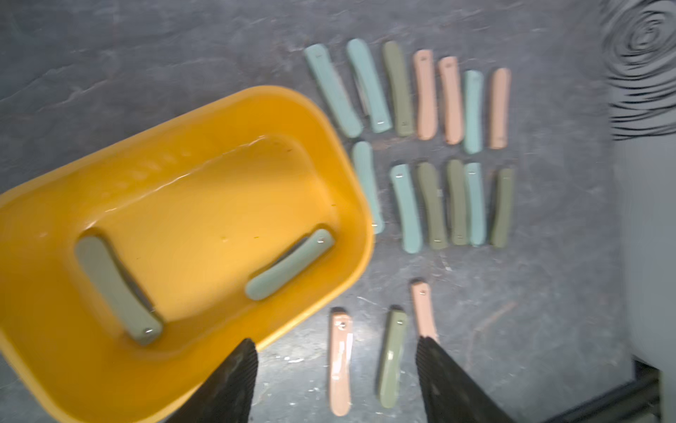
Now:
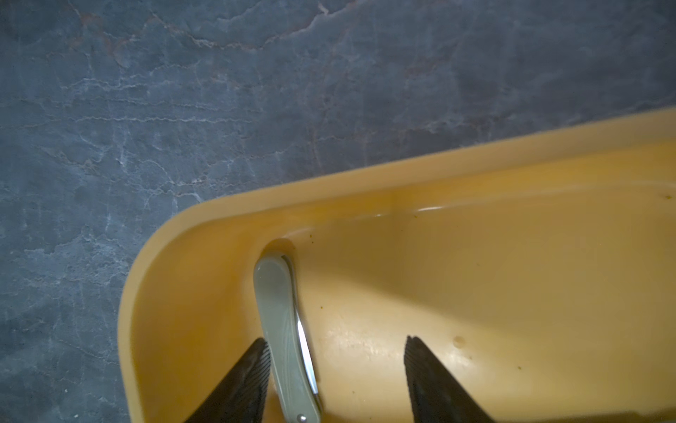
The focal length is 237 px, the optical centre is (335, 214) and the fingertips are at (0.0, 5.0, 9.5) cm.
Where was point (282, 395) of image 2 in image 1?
[126, 323]
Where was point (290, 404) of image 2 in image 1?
[134, 326]
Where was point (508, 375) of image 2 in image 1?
[253, 242]
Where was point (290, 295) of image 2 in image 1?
[111, 258]
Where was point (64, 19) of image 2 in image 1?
out of view
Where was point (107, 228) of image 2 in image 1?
out of view
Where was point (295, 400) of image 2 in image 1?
[138, 322]
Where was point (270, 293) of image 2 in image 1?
[92, 262]
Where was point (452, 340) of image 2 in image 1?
[221, 238]
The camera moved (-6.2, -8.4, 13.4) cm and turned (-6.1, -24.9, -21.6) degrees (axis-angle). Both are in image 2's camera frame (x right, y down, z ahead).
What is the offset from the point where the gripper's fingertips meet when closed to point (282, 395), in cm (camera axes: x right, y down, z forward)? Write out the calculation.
Match in image 1: (126, 323)
Lens distortion: small
Without the rotation = (126, 323) rotated by (6.1, 24.9, 21.6) degrees = (252, 227)
Parallax in y = 227 - 395 = -168 px
Pixels from centre = 227 - 214 = 13 px
Depth = (focal length · move down - pixels from centre · move ahead) / parallax = (237 · (-8.4) - 13 · 13.4) / (-168) = (-1990.8 - 174.2) / (-168) = -2165 / (-168) = 12.9 cm
Right of the camera ≈ -2.9 cm
Down from the camera ≈ 9.3 cm
Offset = (right, down, depth) - fingertips = (-2.9, 9.3, 12.9) - (0.0, 5.0, 9.5) = (-2.9, 4.3, 3.4) cm
Is that point where the fingertips would close? no
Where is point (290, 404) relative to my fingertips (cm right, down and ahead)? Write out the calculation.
Match in image 1: (134, 326)
Lens distortion: small
Without the rotation = (134, 326) rotated by (6.1, 24.9, 21.6) degrees = (256, 231)
Parallax in y = 231 - 404 = -173 px
Pixels from centre = 231 - 214 = 17 px
Depth = (focal length · move down - pixels from centre · move ahead) / parallax = (237 · (-8.4) - 17 · 13.4) / (-173) = (-1990.8 - 227.8) / (-173) = -2218.6 / (-173) = 12.8 cm
Right of the camera ≈ -2.4 cm
Down from the camera ≈ 9.7 cm
Offset = (right, down, depth) - fingertips = (-2.4, 9.7, 12.8) - (0.0, 5.0, 9.5) = (-2.4, 4.7, 3.3) cm
Is that point where the fingertips would close? no
